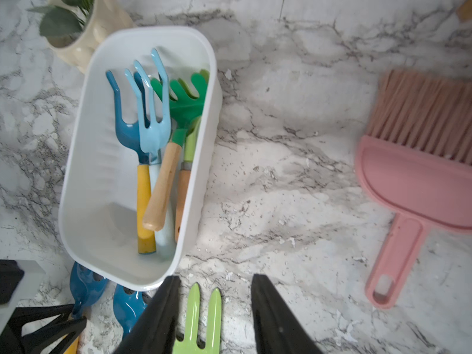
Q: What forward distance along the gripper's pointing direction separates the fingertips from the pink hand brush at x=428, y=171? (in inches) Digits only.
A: 3.7
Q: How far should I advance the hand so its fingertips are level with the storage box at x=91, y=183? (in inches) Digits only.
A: 6.3
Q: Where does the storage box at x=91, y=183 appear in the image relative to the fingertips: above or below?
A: above
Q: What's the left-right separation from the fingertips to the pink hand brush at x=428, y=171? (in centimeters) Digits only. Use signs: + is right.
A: +18.8
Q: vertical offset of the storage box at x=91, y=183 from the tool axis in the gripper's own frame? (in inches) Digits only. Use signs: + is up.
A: -1.4
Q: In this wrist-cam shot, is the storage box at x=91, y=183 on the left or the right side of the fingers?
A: left
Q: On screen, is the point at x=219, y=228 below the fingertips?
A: no
